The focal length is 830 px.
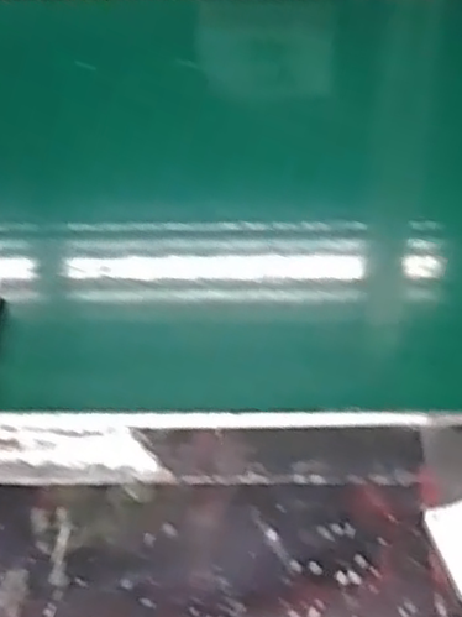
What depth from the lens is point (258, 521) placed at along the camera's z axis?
1.319 ft

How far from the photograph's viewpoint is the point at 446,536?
1.256ft

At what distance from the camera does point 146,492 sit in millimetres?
413

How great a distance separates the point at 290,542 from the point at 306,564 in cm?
1.3

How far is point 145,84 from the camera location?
0.93 m

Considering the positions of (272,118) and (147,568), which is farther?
(272,118)

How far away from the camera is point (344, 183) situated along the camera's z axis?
1.00m

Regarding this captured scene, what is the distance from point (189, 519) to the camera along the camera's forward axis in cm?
40.6

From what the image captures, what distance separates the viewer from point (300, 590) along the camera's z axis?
1.250 ft

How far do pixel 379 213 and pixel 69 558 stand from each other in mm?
706

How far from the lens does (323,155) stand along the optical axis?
39.05 inches

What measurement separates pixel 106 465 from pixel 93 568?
5.0 cm

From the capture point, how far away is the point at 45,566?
15.62 inches

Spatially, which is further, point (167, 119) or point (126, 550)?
point (167, 119)

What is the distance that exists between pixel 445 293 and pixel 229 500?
2.241 feet

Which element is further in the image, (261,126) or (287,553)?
(261,126)

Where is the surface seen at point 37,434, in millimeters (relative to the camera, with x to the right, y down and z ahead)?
(-100, 65, 441)

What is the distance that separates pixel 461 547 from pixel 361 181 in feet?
2.21

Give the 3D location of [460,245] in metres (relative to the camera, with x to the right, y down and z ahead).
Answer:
(0.278, -0.076, 0.997)

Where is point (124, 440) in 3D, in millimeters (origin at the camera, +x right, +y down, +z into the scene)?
(-54, 67, 430)
